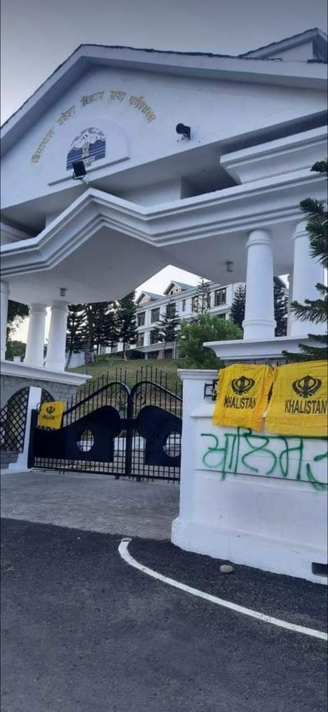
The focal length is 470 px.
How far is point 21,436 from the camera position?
37.3 feet

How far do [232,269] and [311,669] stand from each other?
7.59 metres

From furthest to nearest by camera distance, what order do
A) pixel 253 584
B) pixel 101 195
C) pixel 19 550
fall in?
pixel 101 195
pixel 19 550
pixel 253 584

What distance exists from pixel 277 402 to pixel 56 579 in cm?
312

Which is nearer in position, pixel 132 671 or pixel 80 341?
pixel 132 671

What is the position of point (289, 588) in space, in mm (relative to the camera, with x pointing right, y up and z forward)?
(1253, -2320, 4727)

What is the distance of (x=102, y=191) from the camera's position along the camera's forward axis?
934cm

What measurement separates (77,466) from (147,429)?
9.98 ft

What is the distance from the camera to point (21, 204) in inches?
426

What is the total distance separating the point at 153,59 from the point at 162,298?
5.99 meters

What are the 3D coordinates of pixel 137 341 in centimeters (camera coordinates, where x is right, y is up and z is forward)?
(-77, 40, 1348)

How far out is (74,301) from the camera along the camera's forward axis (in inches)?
559

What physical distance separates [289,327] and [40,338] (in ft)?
26.6

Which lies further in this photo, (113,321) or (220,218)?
(113,321)

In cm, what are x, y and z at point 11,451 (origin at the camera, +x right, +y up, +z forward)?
(-368, -230, 1141)

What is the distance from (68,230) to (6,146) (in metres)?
3.17

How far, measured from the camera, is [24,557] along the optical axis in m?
5.88

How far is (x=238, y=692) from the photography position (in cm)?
321

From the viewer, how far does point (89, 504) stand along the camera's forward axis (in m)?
8.46

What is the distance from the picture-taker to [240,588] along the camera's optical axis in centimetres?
475

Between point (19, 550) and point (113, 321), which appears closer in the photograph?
point (19, 550)

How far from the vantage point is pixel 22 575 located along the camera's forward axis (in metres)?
5.30

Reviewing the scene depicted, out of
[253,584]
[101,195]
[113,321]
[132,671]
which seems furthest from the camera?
[113,321]
